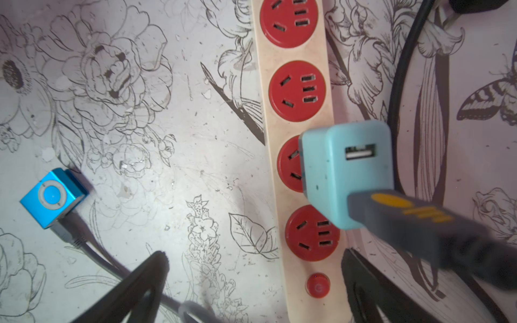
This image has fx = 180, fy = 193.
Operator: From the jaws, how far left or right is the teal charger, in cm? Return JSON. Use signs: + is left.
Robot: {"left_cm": -3.5}
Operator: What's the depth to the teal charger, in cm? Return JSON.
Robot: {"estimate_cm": 7.0}
